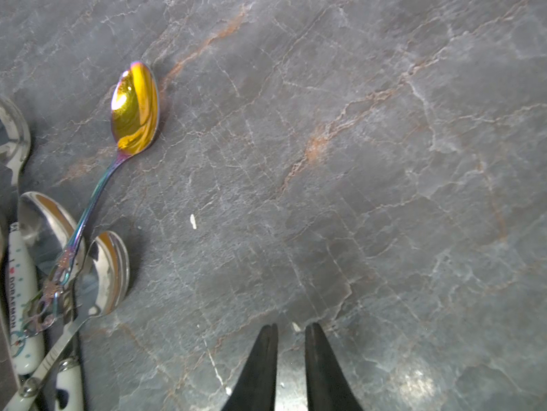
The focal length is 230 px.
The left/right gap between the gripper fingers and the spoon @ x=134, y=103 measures 0.098 m to the left.
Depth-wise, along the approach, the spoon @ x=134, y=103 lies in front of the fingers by 0.089 m.
